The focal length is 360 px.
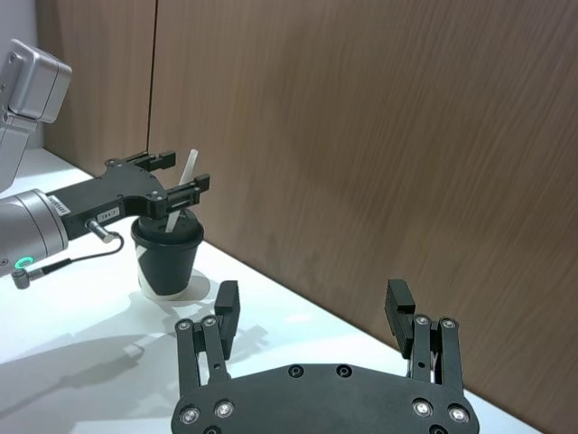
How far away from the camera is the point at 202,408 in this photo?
0.108m

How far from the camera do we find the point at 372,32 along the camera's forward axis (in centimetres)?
39.7

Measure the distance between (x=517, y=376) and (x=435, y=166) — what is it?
0.263 metres

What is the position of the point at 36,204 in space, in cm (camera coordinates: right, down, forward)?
(-19.8, -1.0, 27.4)

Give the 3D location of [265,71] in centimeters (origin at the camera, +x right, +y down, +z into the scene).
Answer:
(-3.5, -19.8, 48.1)

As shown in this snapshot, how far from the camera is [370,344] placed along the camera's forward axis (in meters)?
0.480

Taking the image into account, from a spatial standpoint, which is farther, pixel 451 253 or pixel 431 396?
pixel 451 253

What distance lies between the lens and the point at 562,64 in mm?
319

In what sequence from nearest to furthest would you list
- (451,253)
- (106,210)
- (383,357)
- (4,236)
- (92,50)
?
(4,236) → (106,210) → (451,253) → (383,357) → (92,50)

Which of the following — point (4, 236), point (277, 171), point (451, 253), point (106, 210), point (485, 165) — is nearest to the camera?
point (4, 236)

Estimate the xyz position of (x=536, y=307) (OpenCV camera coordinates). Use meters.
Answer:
(0.267, 0.098, 0.381)

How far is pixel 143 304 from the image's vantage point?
0.454 metres

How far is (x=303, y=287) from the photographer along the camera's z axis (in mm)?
540

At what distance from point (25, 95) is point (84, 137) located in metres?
0.594

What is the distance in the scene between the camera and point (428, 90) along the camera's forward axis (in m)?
0.383

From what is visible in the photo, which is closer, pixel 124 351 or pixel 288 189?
pixel 124 351

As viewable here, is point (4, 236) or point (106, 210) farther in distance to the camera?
point (106, 210)

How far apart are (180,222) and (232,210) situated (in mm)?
137

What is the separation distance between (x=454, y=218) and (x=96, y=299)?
445 mm

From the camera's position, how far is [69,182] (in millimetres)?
733

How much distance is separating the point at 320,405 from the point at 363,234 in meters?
0.371

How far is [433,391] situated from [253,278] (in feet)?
1.525

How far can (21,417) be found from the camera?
305mm
